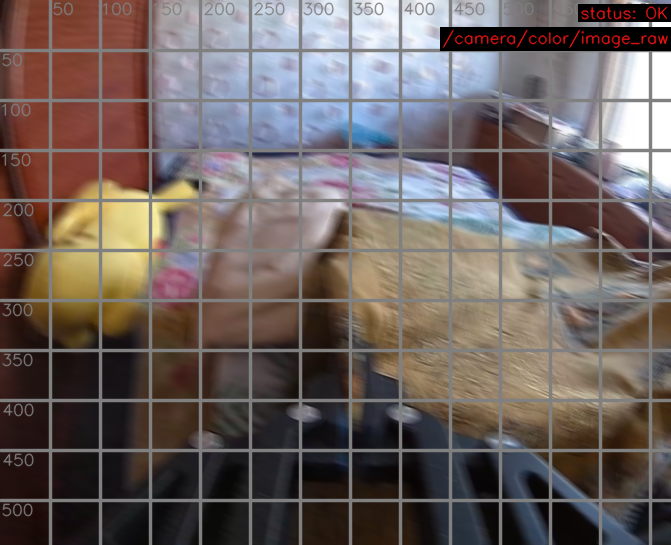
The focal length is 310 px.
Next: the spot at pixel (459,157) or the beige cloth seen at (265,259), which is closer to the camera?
The beige cloth seen at (265,259).

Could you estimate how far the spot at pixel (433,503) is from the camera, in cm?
4.6 centimetres.

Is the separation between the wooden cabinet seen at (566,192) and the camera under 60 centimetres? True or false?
False.

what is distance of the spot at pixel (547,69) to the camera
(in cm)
151.6 centimetres.

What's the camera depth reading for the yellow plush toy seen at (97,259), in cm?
40.8 centimetres.

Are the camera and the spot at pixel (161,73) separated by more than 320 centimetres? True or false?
False.

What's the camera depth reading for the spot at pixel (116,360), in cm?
44.5 centimetres.

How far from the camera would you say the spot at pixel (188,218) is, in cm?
82.7 centimetres.

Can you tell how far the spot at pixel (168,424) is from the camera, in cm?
39.4 centimetres.

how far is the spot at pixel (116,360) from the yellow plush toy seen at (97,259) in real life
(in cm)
18.0 centimetres.

